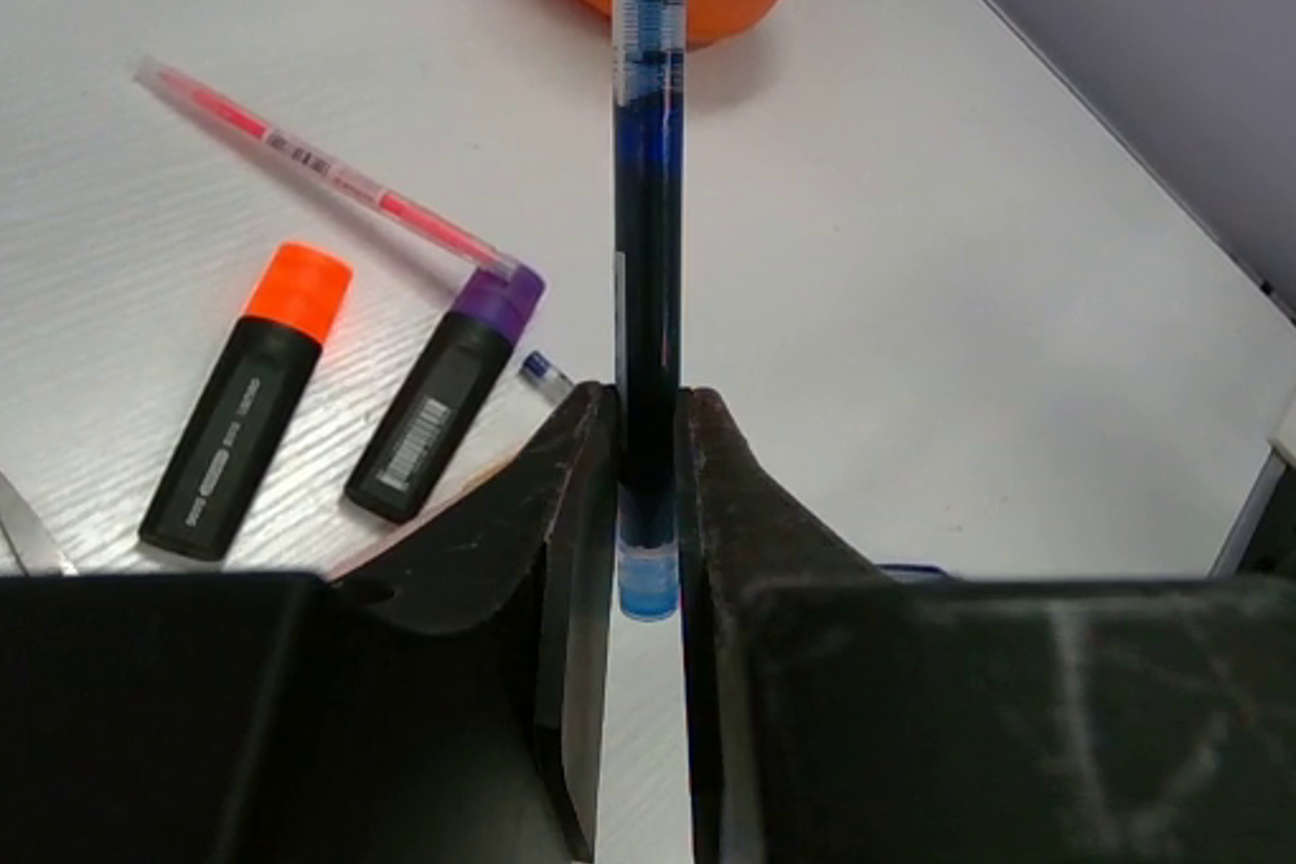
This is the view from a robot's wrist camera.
Operator: Looking at the picture, what's the actual width of the orange highlighter?
(A) 3.7 centimeters
(B) 2.6 centimeters
(C) 7.6 centimeters
(D) 5.3 centimeters
Robot: (B)
Operator: how long is the thing, the orange highlighter
(A) 14.6 centimeters
(B) 10.3 centimeters
Robot: (B)
Operator: How far does the pink pen @ x=156, y=77 lie from the point of view of this shot?
(A) 35.4 centimeters
(B) 69.9 centimeters
(C) 137.9 centimeters
(D) 17.9 centimeters
Robot: (A)
